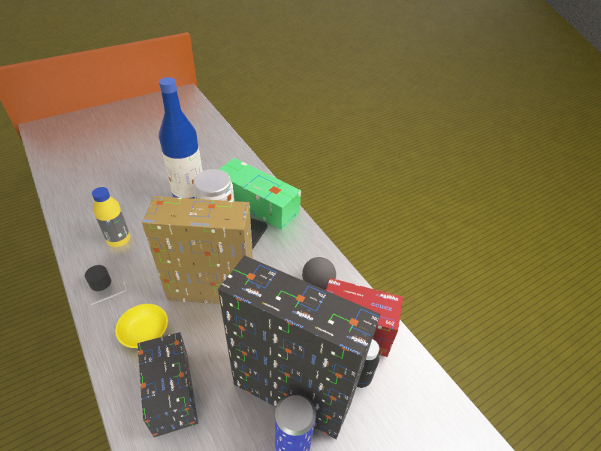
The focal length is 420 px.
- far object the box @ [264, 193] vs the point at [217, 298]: the box @ [264, 193]
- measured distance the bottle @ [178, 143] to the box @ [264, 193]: 8.1 in
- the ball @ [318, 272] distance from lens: 31.3 in
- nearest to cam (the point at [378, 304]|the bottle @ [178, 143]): the point at [378, 304]
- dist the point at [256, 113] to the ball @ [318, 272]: 71.2 in
